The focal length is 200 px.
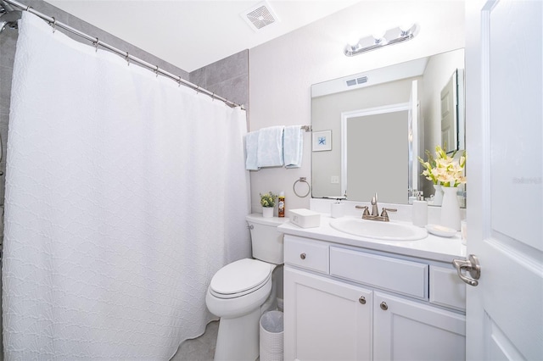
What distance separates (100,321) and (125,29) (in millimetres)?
2038

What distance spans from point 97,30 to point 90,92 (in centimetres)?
106

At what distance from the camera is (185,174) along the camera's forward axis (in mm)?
1352

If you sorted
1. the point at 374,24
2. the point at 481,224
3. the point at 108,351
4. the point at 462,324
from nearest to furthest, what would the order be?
1. the point at 481,224
2. the point at 462,324
3. the point at 108,351
4. the point at 374,24

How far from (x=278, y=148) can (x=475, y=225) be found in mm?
1209

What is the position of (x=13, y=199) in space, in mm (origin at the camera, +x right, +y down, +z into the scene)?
(-1024, 76, 783)

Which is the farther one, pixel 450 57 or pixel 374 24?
pixel 374 24

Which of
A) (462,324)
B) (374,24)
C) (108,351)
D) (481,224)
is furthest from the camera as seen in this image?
(374,24)

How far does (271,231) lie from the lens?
1.50 metres

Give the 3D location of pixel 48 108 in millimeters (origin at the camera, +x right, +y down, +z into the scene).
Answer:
(-973, -313, 860)

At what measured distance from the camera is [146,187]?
1165mm

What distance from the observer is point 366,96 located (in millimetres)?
1312

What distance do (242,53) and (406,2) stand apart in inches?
51.6

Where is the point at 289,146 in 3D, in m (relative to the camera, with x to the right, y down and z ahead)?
(0.14, -0.27, 1.54)

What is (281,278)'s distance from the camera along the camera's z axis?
1649 mm

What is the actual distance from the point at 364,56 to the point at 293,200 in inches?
44.7

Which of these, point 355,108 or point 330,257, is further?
point 355,108

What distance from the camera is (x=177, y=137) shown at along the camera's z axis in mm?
1317

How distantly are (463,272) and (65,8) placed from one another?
8.71 ft

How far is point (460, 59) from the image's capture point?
3.45ft

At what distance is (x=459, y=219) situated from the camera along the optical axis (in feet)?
3.18

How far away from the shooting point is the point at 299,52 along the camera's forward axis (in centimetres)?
157

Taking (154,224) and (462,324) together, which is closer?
(462,324)
